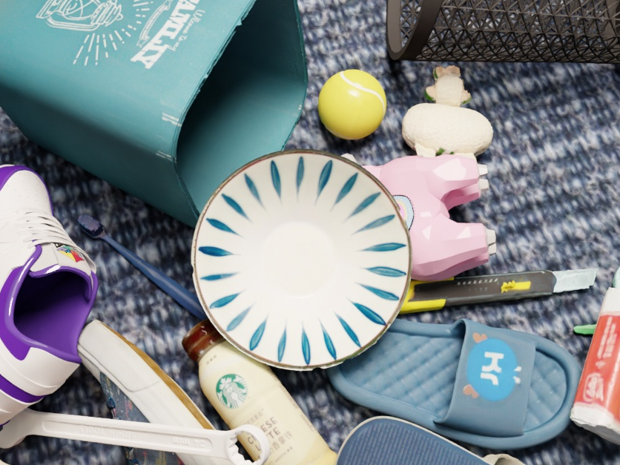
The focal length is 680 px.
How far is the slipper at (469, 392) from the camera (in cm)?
56.3
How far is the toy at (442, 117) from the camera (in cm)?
65.1
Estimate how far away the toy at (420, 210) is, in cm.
60.4
